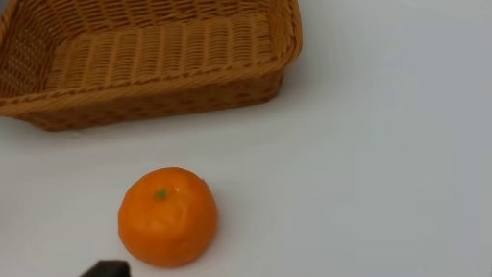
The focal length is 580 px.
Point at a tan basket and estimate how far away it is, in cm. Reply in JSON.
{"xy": [200, 35], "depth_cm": 64.3}
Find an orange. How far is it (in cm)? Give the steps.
Location: (168, 214)
Edges: (118, 217), (217, 217)
Apparent size = 217 - 118 = 99 px
Physical size ~ 7.1 cm
Distance = focal length * physical size / apparent size = 580 * 7.1 / 99 = 41.6 cm
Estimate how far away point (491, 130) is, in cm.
49.9
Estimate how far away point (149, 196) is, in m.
0.422
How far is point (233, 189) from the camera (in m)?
0.487
